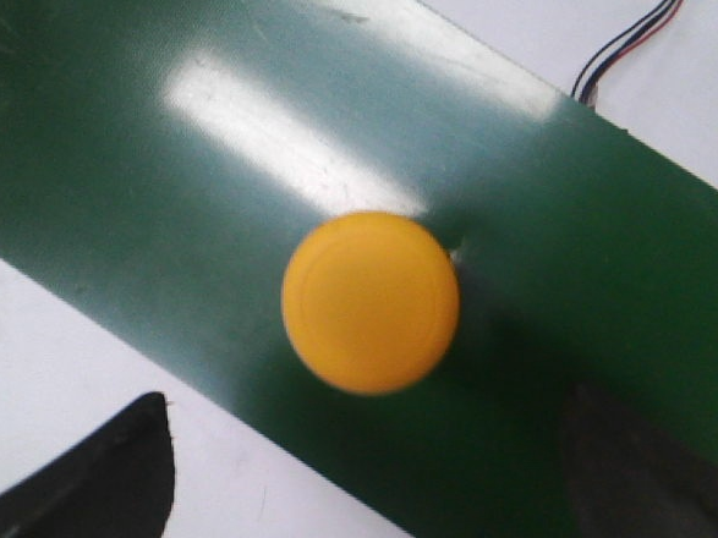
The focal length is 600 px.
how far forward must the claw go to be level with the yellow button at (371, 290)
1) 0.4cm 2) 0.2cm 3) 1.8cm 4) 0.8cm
3
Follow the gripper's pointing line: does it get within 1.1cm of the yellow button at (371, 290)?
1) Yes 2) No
2
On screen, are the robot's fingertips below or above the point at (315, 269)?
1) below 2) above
1
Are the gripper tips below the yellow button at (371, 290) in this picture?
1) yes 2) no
1
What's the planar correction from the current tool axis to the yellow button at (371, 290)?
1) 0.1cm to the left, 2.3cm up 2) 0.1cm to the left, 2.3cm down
1
